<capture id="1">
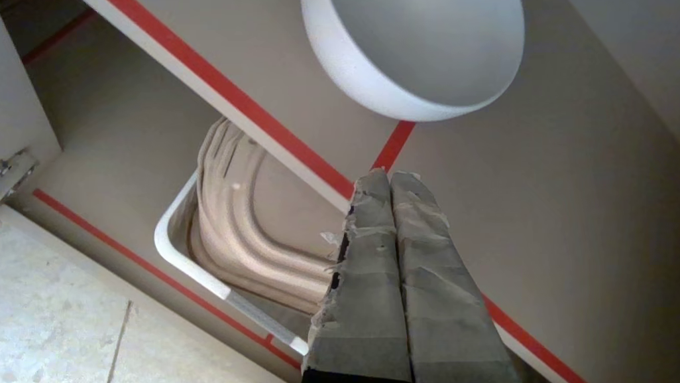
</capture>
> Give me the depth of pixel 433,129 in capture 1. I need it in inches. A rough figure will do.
10
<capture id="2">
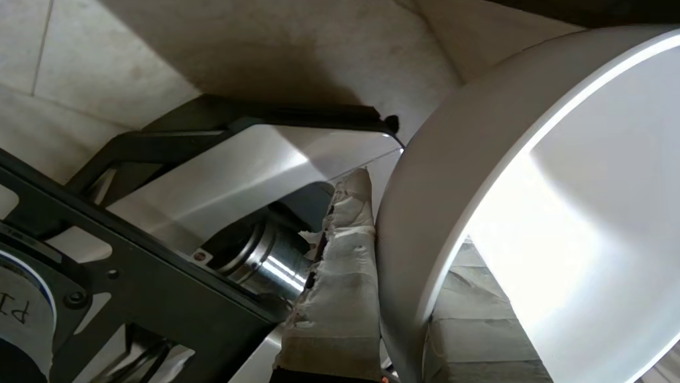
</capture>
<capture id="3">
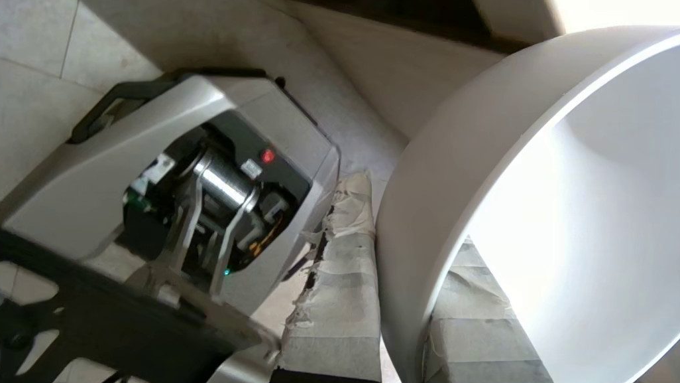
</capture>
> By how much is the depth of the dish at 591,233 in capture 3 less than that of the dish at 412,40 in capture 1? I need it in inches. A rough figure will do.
4
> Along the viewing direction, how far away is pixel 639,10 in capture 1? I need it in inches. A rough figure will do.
13
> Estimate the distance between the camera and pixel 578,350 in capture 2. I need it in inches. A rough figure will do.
5
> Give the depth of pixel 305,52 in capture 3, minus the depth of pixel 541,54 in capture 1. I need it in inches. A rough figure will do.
32
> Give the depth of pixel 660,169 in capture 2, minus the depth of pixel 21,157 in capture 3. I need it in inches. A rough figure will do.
-34
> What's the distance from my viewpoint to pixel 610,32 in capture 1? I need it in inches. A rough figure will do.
13
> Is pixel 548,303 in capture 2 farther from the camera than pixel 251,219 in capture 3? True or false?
false
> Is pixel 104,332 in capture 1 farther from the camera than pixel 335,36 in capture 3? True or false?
false
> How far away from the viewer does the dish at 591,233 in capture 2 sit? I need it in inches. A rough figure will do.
5
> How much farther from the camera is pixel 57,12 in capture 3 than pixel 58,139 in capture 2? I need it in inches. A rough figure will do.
12
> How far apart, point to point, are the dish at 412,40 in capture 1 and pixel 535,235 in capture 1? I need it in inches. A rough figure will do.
6
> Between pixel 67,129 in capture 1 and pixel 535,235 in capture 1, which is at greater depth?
pixel 67,129 in capture 1
